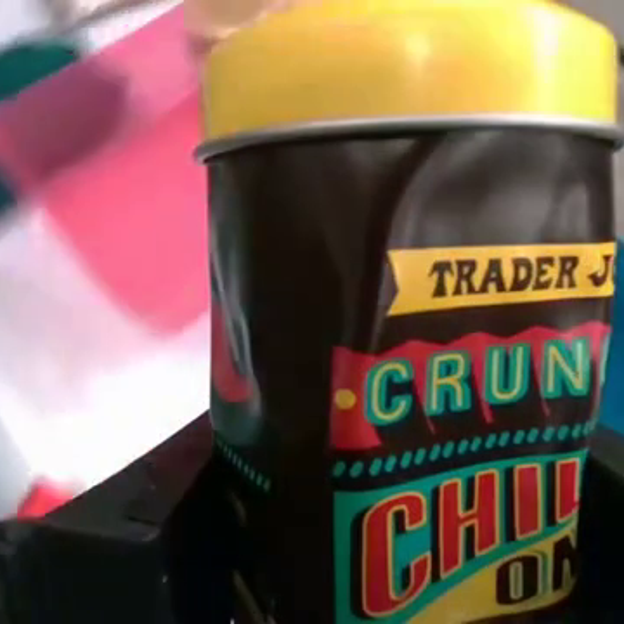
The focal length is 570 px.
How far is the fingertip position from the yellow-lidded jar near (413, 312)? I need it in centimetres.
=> About 5.3 cm
